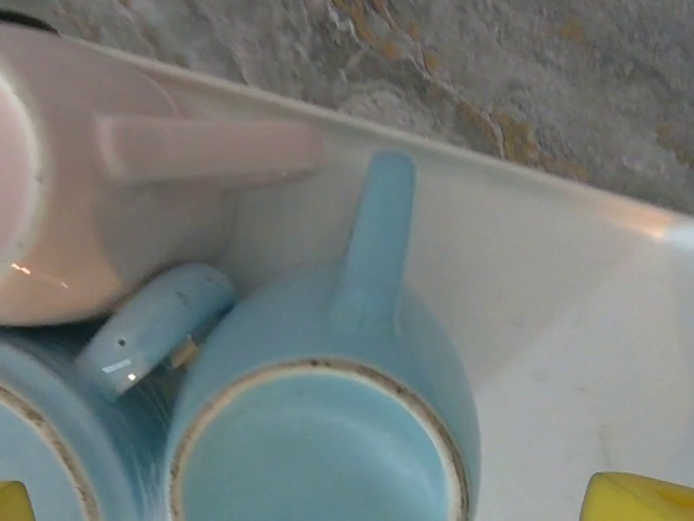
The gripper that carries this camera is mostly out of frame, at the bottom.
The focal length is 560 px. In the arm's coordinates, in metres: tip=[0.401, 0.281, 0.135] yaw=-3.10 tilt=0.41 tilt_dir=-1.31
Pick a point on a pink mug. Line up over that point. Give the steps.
Pink mug: pixel (29, 175)
Going straight down, the gripper lands at: (314, 480)
Error right in the picture ≈ -0.053 m
Error up in the picture ≈ 0.057 m
Picture right, in the arm's axes = (cos(yaw), sin(yaw)) = (cos(-3.10), sin(-3.10)) = (-0.999, -0.042)
Picture up, in the arm's axes = (-sin(yaw), cos(yaw)) = (0.042, -0.999)
Move = error right * picture right + error up * picture up = -0.053 * (-0.999, -0.042) + 0.057 * (0.042, -0.999) = (0.055, -0.055) m
New position = tip + move = (0.401, 0.281) + (0.055, -0.055) = (0.456, 0.226) m
Distance to move = sqrt(0.055^2 + (-0.055)^2) = 0.078 m
Lined up to begin with (within 0.02 m)? 0.078 >= 0.02, so no
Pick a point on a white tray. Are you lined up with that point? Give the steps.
White tray: pixel (597, 311)
Going straight down, the gripper lands at: (314, 480)
Error right in the picture ≈ 0.093 m
Error up in the picture ≈ 0.023 m
Picture right, in the arm's axes = (cos(yaw), sin(yaw)) = (cos(-3.10), sin(-3.10)) = (-0.999, -0.042)
Picture up, in the arm's axes = (-sin(yaw), cos(yaw)) = (0.042, -0.999)
Move = error right * picture right + error up * picture up = 0.093 * (-0.999, -0.042) + 0.023 * (0.042, -0.999) = (-0.092, -0.027) m
New position = tip + move = (0.401, 0.281) + (-0.092, -0.027) = (0.309, 0.254) m
Distance to move = sqrt((-0.092)^2 + (-0.027)^2) = 0.096 m
Lined up (within 0.02 m)? 0.096 >= 0.02, so no
